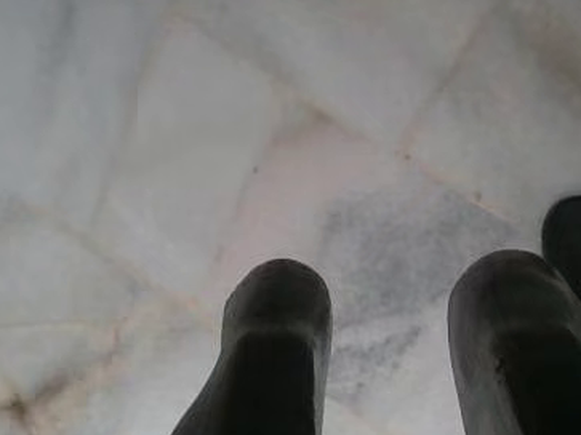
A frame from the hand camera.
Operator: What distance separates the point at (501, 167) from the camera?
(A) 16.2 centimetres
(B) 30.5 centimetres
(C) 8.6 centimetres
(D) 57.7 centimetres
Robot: D
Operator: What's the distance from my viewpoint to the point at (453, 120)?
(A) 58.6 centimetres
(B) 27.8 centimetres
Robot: A
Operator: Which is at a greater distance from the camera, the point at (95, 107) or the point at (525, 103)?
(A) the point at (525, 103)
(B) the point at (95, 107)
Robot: B
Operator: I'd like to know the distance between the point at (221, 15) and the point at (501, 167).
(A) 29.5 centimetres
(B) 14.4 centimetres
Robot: A
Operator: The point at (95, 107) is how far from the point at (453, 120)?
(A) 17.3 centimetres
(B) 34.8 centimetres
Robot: B
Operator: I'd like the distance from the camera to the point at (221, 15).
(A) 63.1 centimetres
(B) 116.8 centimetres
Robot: A
